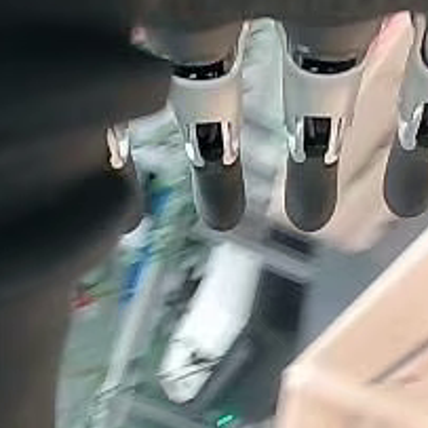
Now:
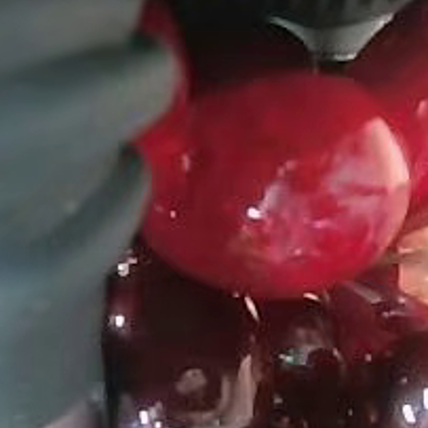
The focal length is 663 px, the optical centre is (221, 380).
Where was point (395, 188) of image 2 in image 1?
out of view
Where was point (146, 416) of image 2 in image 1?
out of view
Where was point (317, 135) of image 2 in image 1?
out of view
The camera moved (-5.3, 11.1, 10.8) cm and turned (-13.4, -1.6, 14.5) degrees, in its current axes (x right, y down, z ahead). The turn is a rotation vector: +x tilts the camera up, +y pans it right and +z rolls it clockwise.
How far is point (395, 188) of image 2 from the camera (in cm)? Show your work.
Same point in image 1: out of view, so can't triangulate
Depth by eye ≈ 6.9 cm
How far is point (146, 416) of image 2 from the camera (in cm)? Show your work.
Same point in image 1: out of view, so can't triangulate
Depth by eye ≈ 7.3 cm
